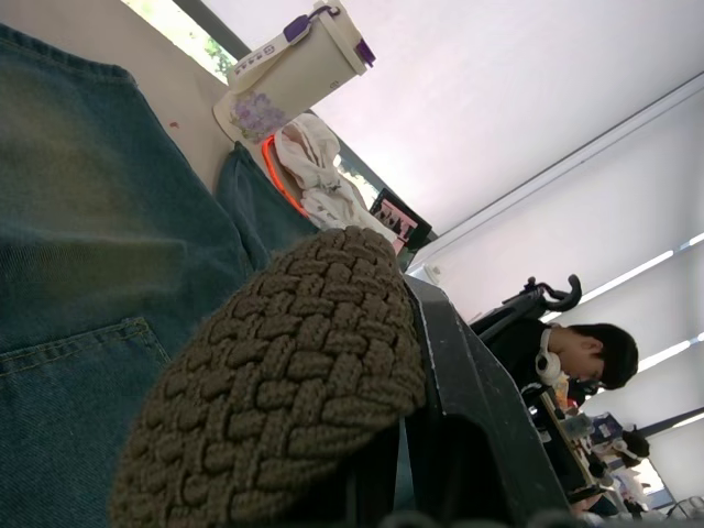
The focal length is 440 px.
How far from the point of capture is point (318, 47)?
0.456m

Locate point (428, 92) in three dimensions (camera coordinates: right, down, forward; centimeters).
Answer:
(18.3, -41.5, 105.2)

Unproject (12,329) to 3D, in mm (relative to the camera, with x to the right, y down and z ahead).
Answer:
(-149, 29, 184)

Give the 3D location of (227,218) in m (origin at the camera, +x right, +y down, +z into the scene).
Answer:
(-0.104, -0.036, 0.351)

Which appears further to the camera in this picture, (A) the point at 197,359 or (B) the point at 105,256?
(B) the point at 105,256

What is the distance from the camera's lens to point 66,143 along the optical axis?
26.9 centimetres

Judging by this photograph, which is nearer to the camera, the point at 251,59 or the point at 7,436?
the point at 7,436

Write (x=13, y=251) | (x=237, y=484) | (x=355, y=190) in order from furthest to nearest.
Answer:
(x=355, y=190), (x=13, y=251), (x=237, y=484)

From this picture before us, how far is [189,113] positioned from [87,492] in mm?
376

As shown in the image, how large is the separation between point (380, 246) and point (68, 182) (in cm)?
24.4

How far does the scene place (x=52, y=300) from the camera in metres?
0.205

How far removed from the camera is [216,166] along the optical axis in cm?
42.9

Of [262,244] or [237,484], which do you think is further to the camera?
[262,244]

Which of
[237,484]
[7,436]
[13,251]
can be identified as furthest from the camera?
[13,251]

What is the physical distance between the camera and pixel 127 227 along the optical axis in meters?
0.264

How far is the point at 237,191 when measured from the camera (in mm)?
410

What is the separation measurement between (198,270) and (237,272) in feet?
0.120

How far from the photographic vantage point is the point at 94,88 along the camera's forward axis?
1.069ft

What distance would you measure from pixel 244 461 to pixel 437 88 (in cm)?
111.6

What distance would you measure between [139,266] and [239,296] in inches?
8.80

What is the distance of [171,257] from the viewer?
0.942ft

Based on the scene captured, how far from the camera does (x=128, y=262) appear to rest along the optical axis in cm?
25.6

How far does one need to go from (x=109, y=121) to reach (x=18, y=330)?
193mm
